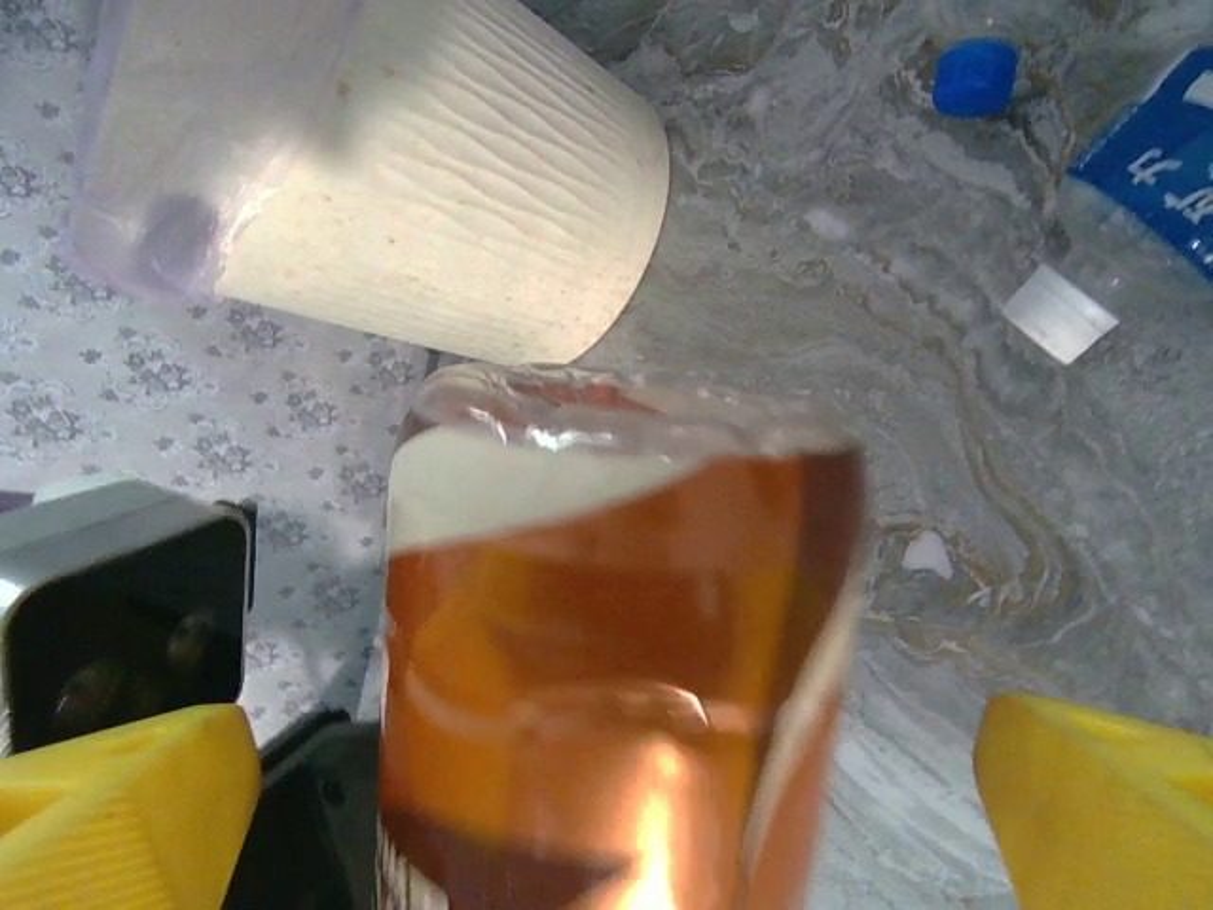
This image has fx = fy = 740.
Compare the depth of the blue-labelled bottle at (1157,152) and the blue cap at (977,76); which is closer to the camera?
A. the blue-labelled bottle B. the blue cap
A

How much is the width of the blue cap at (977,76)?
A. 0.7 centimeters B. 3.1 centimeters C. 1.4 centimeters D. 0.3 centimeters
B

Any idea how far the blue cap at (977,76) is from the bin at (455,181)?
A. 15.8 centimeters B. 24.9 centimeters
B

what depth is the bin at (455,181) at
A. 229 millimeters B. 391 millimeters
B

